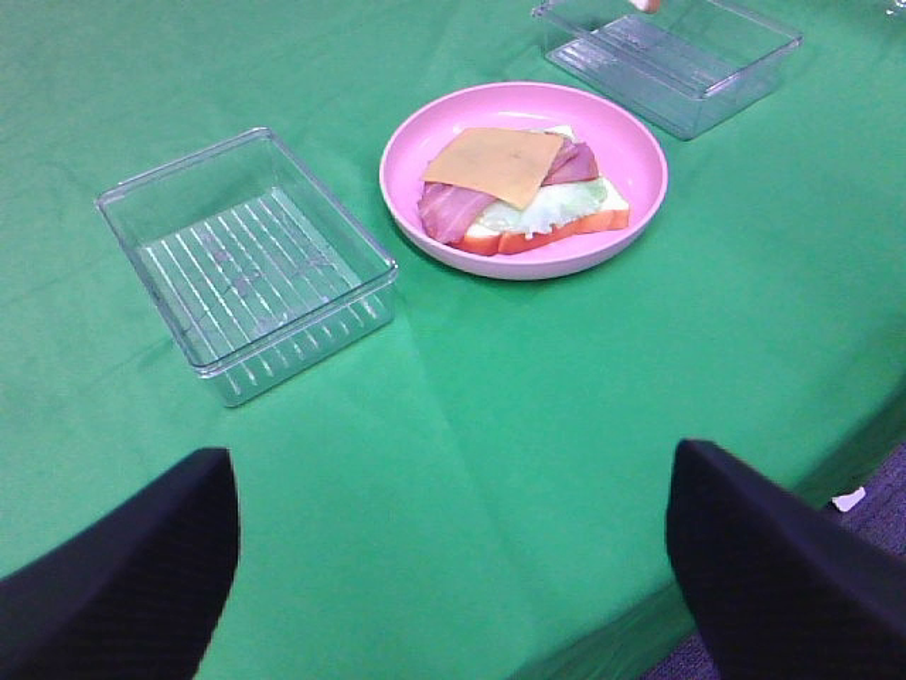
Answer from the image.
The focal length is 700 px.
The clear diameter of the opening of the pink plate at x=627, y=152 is 19.1 centimeters.
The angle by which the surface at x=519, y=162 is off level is 3°.
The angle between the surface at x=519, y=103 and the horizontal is 51°.
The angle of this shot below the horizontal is 52°.
